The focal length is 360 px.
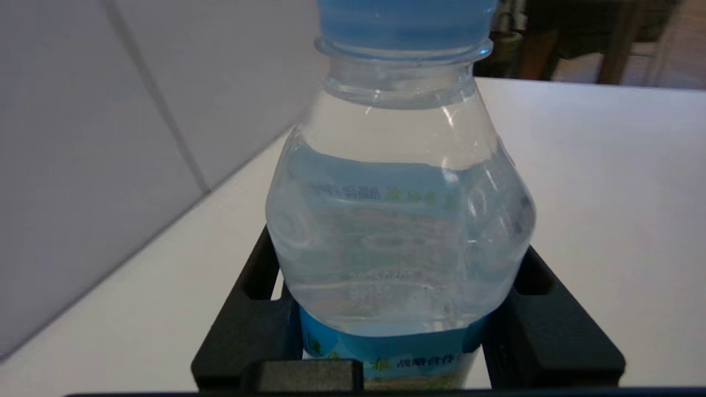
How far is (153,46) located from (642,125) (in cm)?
54.6

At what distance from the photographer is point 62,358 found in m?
0.291

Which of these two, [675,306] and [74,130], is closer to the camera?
[675,306]

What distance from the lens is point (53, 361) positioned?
0.290 m

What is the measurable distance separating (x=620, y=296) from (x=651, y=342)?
36 mm

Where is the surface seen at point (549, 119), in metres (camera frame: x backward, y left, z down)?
(-0.462, -0.250, -0.109)

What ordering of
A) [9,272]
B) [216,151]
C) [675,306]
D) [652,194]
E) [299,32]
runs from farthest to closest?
1. [299,32]
2. [216,151]
3. [652,194]
4. [9,272]
5. [675,306]

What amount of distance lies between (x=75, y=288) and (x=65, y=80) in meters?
0.186

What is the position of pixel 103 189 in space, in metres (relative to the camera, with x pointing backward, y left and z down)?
(-0.329, 0.237, -0.013)

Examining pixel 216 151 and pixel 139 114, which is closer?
pixel 139 114

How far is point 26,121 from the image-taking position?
0.270 m

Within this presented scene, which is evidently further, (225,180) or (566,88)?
(566,88)

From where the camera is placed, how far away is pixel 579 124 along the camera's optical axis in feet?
1.453

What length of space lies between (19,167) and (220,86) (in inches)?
7.95

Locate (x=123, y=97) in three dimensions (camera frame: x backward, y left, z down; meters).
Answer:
(-0.323, 0.215, -0.097)

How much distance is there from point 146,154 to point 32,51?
0.381 ft

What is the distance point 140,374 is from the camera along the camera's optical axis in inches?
10.58

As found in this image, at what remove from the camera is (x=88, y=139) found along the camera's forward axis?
12.10 inches

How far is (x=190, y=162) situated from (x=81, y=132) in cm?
11.1

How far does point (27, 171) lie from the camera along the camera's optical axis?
0.910 ft

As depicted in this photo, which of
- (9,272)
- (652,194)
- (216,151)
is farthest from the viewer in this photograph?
(216,151)

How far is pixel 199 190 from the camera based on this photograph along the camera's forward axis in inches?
16.58

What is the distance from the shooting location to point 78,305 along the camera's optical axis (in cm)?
33.4
